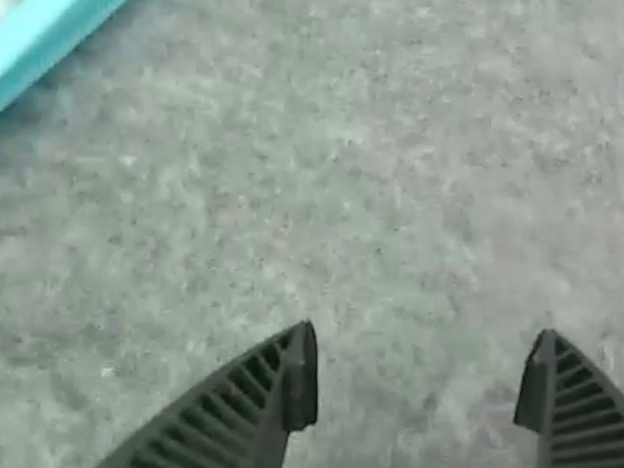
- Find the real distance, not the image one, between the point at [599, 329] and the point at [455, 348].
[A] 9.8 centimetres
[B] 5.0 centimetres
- B
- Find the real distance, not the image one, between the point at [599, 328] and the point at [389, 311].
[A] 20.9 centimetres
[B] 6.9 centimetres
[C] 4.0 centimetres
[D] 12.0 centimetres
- B
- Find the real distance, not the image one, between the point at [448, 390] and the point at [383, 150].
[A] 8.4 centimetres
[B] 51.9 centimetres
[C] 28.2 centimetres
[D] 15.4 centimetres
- A
